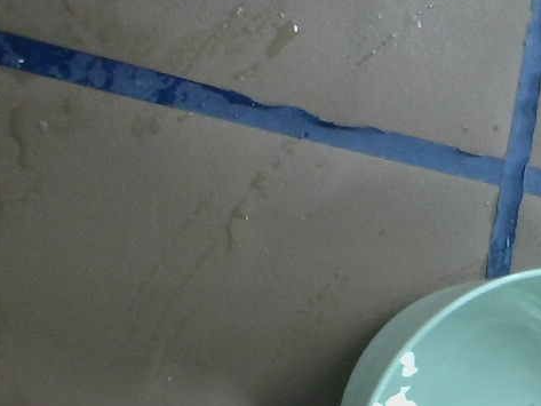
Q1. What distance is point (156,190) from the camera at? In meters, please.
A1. about 0.169 meters

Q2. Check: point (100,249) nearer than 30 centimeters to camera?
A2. yes

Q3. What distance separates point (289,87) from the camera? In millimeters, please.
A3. about 175 millimeters

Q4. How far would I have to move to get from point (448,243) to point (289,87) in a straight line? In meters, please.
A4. about 0.078 meters

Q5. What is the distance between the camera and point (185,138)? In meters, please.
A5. about 0.170 meters

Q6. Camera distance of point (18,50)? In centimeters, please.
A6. about 16.2 centimeters

